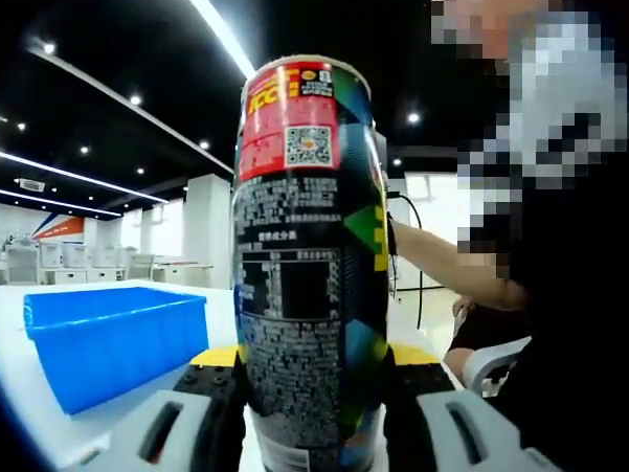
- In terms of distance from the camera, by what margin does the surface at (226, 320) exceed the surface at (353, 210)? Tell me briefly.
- Estimated 0.317 m.
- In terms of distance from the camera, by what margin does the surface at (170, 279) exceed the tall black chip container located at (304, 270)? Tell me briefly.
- Estimated 2.422 m.
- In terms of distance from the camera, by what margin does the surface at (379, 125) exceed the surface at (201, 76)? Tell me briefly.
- Estimated 1.174 m.
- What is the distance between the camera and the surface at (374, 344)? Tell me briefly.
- The surface at (374, 344) sits about 0.071 m away.
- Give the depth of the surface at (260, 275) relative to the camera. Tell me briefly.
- Maybe 0.069 m.
